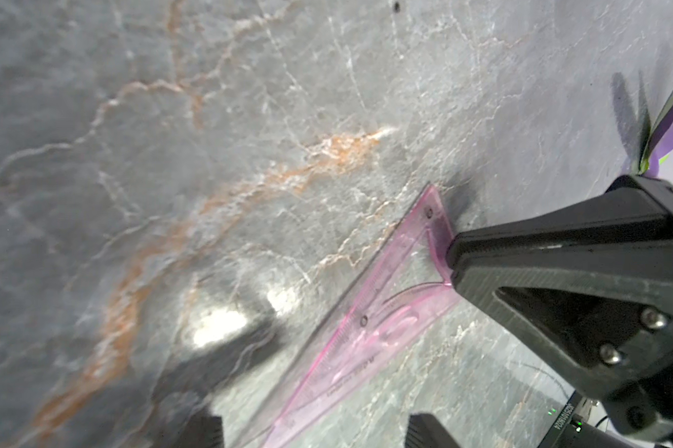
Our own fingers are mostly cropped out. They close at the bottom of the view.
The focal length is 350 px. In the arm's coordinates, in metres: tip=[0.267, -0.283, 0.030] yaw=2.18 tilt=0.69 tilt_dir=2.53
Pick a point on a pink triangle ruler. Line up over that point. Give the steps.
Pink triangle ruler: pixel (376, 321)
Going straight down, the gripper lands at: (270, 396)
Gap right in the image ≈ 0.048 m
Gap up in the image ≈ 0.009 m
Image right, in the arm's axes = (cos(yaw), sin(yaw)) = (cos(2.18), sin(2.18)) = (-0.572, 0.820)
Image up, in the arm's axes = (-sin(yaw), cos(yaw)) = (-0.820, -0.572)
Move = gap right × image right + gap up × image up = 0.048 × (-0.572, 0.820) + 0.009 × (-0.820, -0.572) = (-0.035, 0.034) m
Goal = tip + move = (0.267, -0.283) + (-0.035, 0.034) = (0.232, -0.249) m
Distance to move = √((-0.035)² + 0.034²) = 0.049 m
Lined up before moving (within 0.02 m)? 0.049 ≥ 0.02, so no
